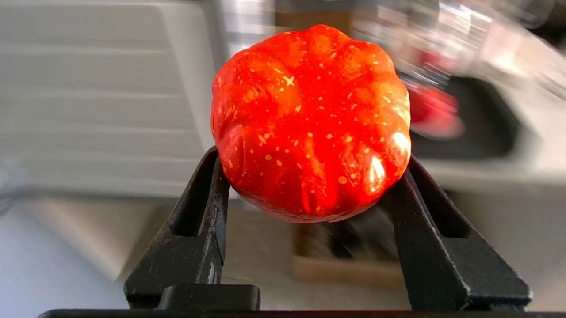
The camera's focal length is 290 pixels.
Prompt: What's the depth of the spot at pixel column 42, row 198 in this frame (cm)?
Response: 49.5 cm

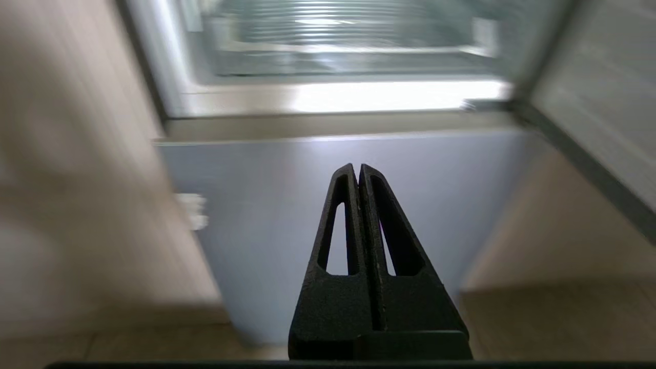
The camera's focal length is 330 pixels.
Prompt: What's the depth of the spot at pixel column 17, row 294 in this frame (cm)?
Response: 81.4 cm

